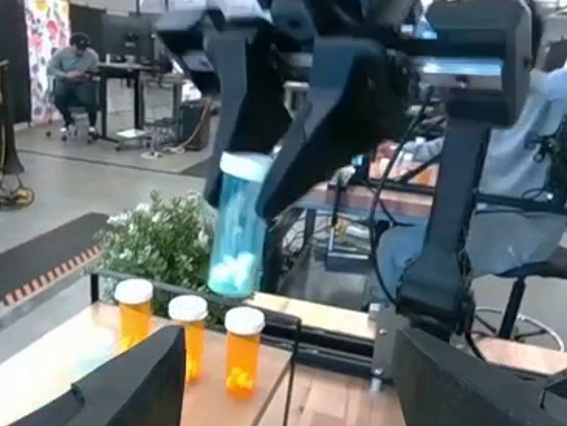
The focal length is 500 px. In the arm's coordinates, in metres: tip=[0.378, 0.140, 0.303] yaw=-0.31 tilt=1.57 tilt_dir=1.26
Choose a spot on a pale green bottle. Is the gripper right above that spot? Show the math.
Pale green bottle: pixel (237, 237)
Where the gripper would land: below the image
Error right in the image ≈ -0.017 m
Error up in the image ≈ 0.105 m
Image right, in the arm's axes = (cos(yaw), sin(yaw)) = (cos(-0.31), sin(-0.31)) = (0.952, -0.305)
Image up, in the arm's axes = (-sin(yaw), cos(yaw)) = (0.305, 0.952)
Move = error right × image right + error up × image up = -0.017 × (0.952, -0.305) + 0.105 × (0.305, 0.952) = (0.016, 0.105) m
Target = tip + move = (0.378, 0.140) + (0.016, 0.105) = (0.394, 0.245) m
Distance to move = √(0.016² + 0.105²) = 0.106 m
Lined up (within 0.02 m)? 0.106 ≥ 0.02, so no
